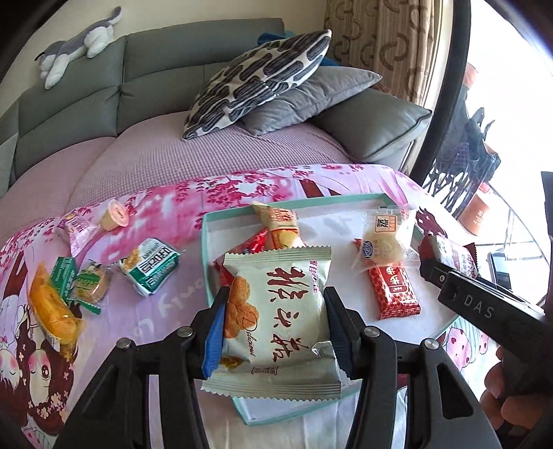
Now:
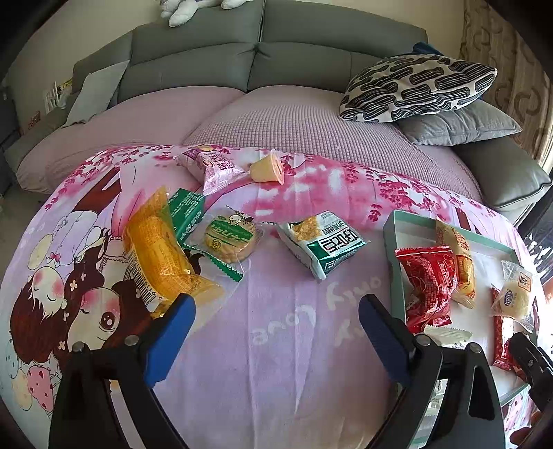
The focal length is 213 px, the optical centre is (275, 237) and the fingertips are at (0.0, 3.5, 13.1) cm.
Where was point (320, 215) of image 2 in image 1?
[142, 244]
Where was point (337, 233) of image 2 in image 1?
[154, 254]
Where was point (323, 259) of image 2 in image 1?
[141, 279]
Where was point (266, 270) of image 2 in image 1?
[117, 299]
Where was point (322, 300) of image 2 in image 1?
[156, 311]
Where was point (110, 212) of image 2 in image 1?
[25, 290]
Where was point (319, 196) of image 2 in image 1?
[152, 225]
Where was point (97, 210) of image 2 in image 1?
[17, 292]
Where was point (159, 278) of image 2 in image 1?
[52, 327]
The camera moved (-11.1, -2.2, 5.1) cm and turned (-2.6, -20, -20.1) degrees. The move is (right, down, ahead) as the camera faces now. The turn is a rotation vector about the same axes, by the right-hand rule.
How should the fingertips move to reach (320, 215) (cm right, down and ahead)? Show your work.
In image 1: (142, 244)
Lens distortion: too large to triangulate
Estimated depth ~ 20.2 cm
Right of the camera ~ 4.4 cm
Down from the camera ~ -2.2 cm
From the fingertips = (right, down, depth) - fingertips = (4.4, -2.2, 20.2) - (0.0, 3.5, 13.1) = (4.4, -5.7, 7.1) cm
Would the fingertips close on that exact spot? no
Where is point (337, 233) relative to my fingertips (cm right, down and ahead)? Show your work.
In image 1: (154, 254)
Lens distortion: too large to triangulate
Estimated depth ~ 19.2 cm
Right of the camera ~ 5.8 cm
Down from the camera ~ -0.4 cm
From the fingertips = (right, down, depth) - fingertips = (5.8, -0.4, 19.2) - (0.0, 3.5, 13.1) = (5.8, -3.9, 6.1) cm
Would the fingertips close on that exact spot? no
